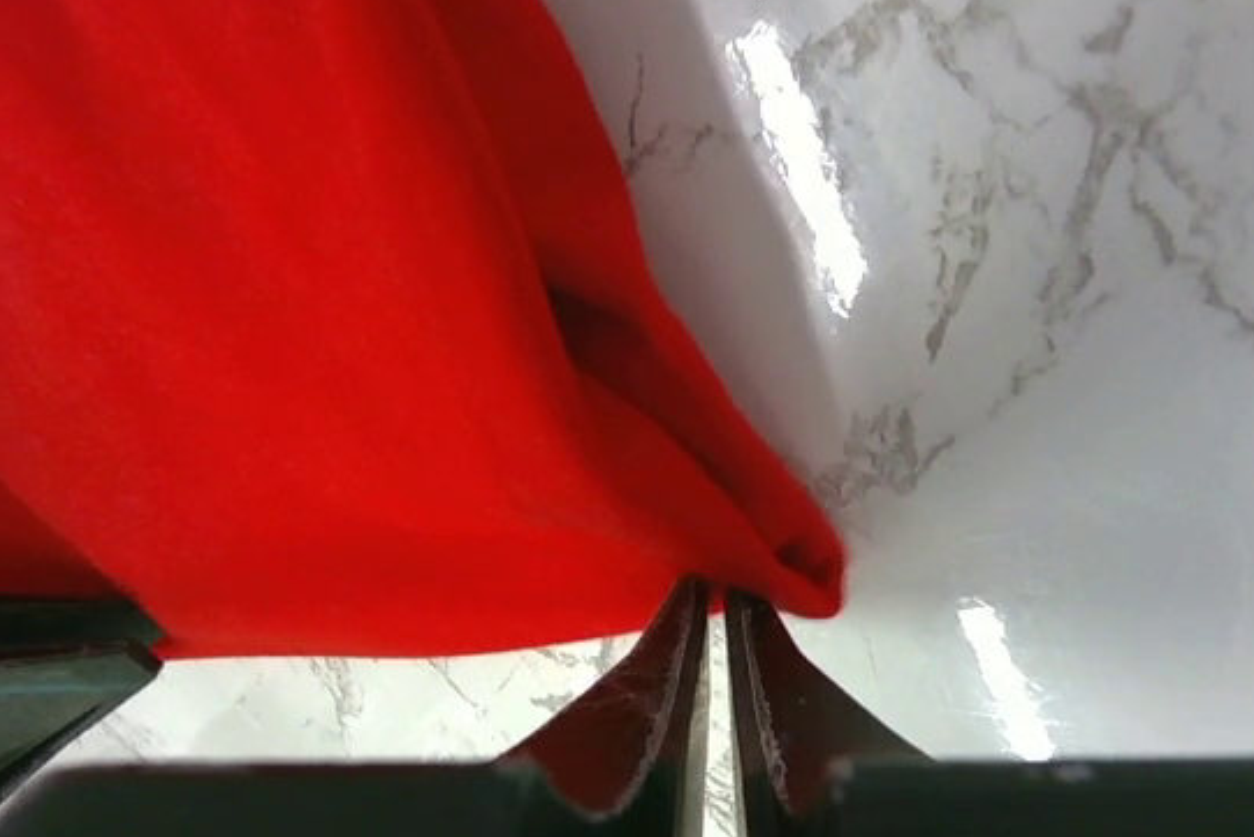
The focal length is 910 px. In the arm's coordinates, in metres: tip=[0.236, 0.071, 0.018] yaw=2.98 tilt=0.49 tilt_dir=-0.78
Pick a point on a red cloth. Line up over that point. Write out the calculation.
Red cloth: at (348, 383)
Going straight down, the gripper lands at: (731, 576)
Offset right in the image ≈ -0.066 m
Offset up in the image ≈ 0.028 m
Image right, in the arm's axes = (cos(yaw), sin(yaw)) = (cos(2.98), sin(2.98)) = (-0.987, 0.161)
Image up, in the arm's axes = (-sin(yaw), cos(yaw)) = (-0.161, -0.987)
Move = offset right * image right + offset up * image up = -0.066 * (-0.987, 0.161) + 0.028 * (-0.161, -0.987) = (0.061, -0.038) m
Goal = tip + move = (0.236, 0.071) + (0.061, -0.038) = (0.297, 0.033) m
Length of the move = sqrt(0.061^2 + (-0.038)^2) = 0.072 m
Lined up before the move (within 0.02 m)? 0.072 >= 0.02, so no
